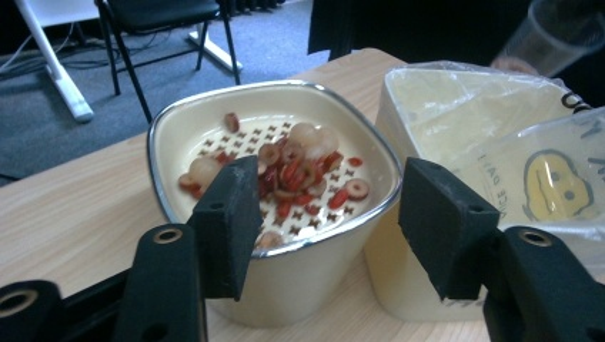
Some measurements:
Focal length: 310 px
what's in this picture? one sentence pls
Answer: A black two-fingered gripper is held over a cream container with a perforated insert holding small red and pale food-like pieces, next to a second cream container lined with a clear bag, on a wooden table.
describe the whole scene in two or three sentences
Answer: Two cream containers sit on a light wood table, the left one with a perforated insert holding red rings and pale round pieces, the right one lined with a clear plastic bag that has a yellow cartoon face on it. Black gripper fingers reach in from the bottom of the frame. Behind the table there's a dark chair on blue-grey carpet, and a clear cup shows at the top right.
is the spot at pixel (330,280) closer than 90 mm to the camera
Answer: no
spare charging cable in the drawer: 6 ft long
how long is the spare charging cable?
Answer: The spare charging cable is 6 ft long.
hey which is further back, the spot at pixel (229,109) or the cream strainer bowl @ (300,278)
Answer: spot at pixel (229,109)
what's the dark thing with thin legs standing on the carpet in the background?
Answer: It's a chair.
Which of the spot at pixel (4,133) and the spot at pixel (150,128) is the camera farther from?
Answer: spot at pixel (4,133)
